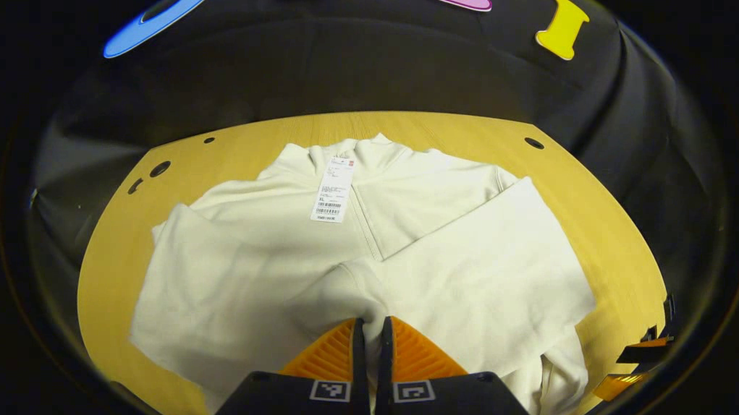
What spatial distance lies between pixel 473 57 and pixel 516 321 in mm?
510

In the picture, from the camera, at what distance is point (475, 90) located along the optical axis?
0.428m

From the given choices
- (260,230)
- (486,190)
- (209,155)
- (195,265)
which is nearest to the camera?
(195,265)

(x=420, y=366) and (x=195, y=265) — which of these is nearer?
(x=420, y=366)

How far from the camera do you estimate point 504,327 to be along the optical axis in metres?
0.151

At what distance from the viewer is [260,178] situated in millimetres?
296

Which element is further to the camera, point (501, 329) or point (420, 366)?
point (501, 329)

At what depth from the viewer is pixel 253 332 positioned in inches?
5.81

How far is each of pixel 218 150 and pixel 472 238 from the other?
1.546 ft

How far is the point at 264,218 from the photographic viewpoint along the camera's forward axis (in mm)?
248

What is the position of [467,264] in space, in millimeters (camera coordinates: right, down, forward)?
(96, 63, 204)

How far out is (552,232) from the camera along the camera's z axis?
0.717 feet

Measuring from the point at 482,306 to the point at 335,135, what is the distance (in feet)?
1.224

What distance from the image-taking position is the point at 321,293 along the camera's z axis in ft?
0.525

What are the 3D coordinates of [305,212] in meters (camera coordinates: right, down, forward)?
(-0.074, 0.006, 0.260)

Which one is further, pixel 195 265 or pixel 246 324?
pixel 195 265

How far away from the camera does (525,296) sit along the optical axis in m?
0.169

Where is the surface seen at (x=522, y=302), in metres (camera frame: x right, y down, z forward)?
(0.144, 0.099, 0.165)

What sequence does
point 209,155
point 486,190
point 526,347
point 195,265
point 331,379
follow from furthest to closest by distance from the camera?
point 209,155, point 486,190, point 195,265, point 526,347, point 331,379

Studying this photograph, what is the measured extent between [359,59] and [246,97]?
9.52 inches

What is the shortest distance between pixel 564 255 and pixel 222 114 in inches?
26.06

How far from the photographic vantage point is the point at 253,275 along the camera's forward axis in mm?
191

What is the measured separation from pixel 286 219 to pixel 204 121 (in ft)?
1.341
